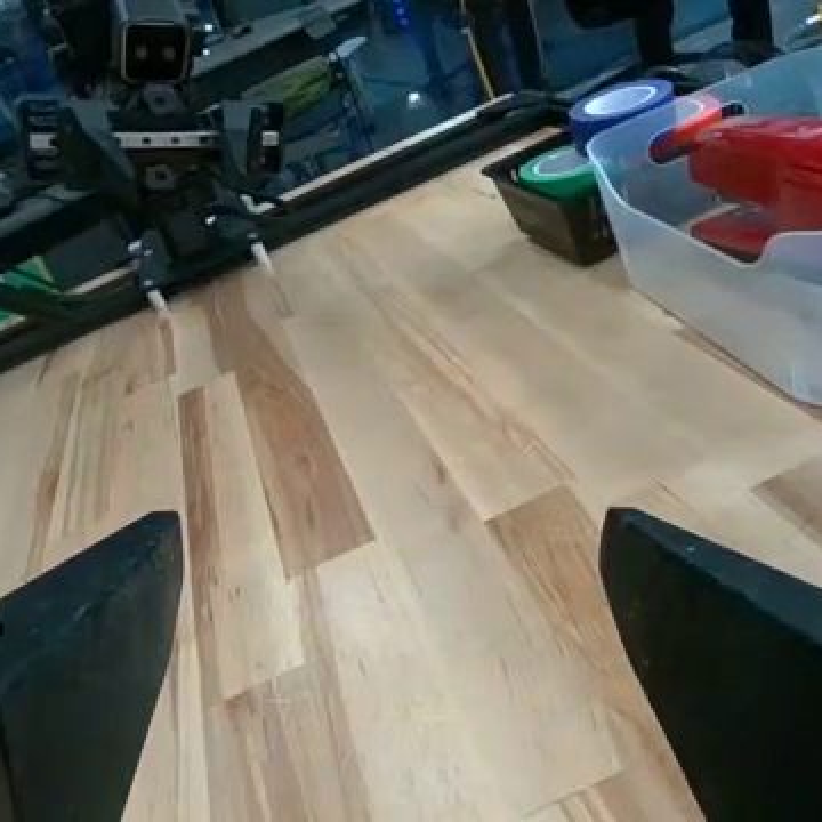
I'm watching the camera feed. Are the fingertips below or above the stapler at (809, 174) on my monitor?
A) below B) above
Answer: A)
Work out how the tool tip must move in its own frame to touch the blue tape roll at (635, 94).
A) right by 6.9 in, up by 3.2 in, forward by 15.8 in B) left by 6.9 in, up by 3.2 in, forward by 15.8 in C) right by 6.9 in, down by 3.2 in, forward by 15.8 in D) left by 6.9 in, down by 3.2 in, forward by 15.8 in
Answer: A)
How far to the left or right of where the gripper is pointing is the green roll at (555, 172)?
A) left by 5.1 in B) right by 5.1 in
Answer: B)
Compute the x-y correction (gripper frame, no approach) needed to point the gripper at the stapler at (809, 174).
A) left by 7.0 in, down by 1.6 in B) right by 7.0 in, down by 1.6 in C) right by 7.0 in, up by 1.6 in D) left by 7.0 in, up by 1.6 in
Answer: C)
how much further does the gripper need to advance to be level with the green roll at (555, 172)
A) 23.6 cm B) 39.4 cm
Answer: B)
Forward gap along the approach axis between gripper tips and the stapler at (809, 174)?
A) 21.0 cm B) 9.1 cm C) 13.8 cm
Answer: A)
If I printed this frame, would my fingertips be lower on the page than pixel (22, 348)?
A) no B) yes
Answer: B)
